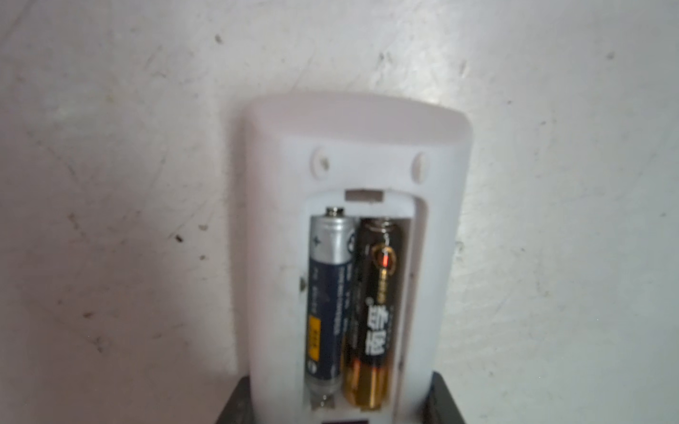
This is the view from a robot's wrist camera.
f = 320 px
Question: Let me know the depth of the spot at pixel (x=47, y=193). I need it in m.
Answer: 0.074 meters

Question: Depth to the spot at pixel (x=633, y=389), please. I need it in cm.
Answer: 11.7 centimeters

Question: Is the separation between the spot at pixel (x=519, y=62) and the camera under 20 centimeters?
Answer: Yes

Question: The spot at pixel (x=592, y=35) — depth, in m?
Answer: 0.083 meters

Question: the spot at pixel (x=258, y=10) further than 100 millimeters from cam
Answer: No

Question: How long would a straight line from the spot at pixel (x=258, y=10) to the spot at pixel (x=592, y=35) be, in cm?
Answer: 8.3 centimeters

